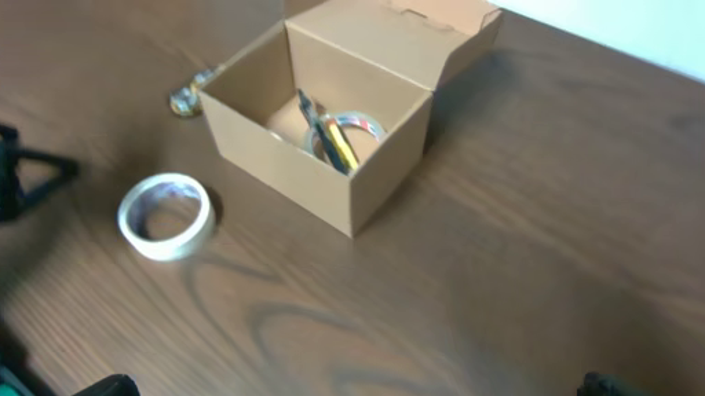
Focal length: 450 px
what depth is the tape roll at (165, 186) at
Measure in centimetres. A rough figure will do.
approximately 48 centimetres

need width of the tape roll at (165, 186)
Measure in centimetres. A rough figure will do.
approximately 9 centimetres

